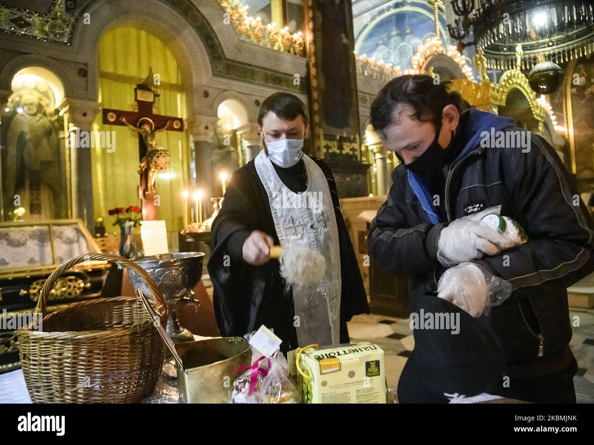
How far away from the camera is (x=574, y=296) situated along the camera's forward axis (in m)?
4.63

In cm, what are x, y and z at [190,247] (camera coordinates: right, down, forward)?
(-163, 39, 572)

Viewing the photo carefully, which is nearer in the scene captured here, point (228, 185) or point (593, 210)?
point (228, 185)

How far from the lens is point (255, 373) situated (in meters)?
0.80

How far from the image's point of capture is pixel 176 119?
416 cm

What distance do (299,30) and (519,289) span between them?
751 cm

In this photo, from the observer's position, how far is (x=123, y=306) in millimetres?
1183

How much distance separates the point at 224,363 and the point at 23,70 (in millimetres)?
5280

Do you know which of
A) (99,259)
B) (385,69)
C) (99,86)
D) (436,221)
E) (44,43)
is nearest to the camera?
(99,259)

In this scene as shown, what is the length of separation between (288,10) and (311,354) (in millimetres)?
7694

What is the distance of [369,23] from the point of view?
38.1 ft

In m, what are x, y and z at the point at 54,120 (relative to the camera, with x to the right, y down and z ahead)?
(-4.11, -1.73, 6.34)

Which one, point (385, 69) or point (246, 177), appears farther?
point (385, 69)

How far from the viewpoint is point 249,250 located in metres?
1.11

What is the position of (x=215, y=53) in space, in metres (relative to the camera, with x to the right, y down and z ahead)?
(-1.30, -2.68, 5.92)

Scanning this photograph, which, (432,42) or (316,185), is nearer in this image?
(316,185)

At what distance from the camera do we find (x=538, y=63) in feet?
17.9

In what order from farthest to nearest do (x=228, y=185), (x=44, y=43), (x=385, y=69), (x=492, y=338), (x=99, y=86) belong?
(x=385, y=69), (x=99, y=86), (x=44, y=43), (x=228, y=185), (x=492, y=338)

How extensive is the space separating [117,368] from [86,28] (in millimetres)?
5394

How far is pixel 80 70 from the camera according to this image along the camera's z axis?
4.76 meters

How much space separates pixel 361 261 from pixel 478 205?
4281 mm

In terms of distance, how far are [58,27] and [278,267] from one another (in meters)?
5.06
